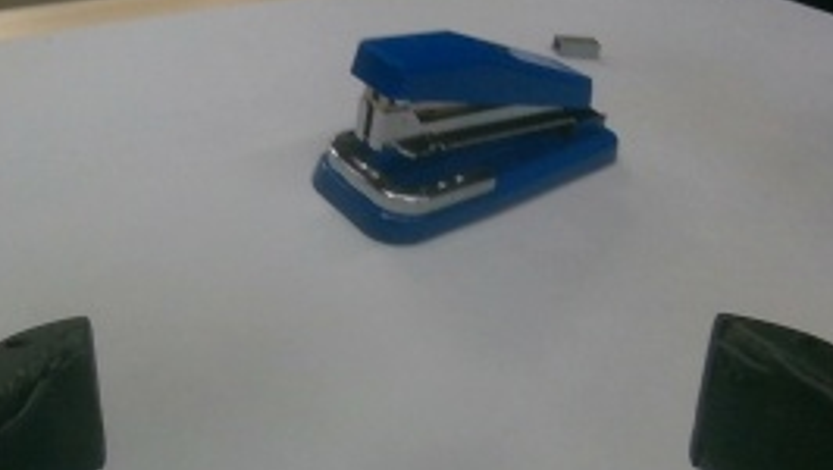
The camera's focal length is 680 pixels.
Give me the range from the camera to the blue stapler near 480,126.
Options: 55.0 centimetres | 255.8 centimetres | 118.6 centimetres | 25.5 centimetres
25.5 centimetres
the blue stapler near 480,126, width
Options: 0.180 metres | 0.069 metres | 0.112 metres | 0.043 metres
0.069 metres
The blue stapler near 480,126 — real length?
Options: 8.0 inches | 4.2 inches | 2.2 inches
4.2 inches
